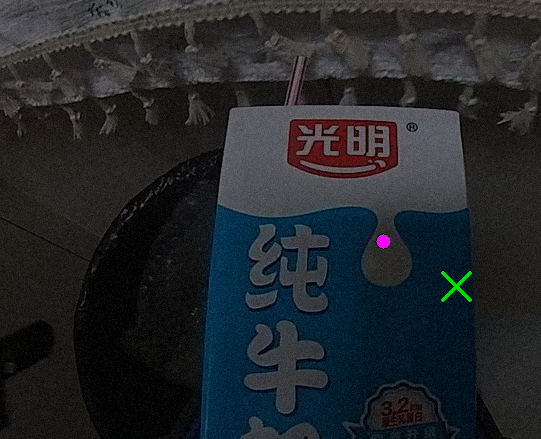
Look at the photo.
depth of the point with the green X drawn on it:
9.8 cm.
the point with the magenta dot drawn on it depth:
10.6 cm.
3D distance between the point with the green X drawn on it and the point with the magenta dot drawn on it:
2.0 cm.
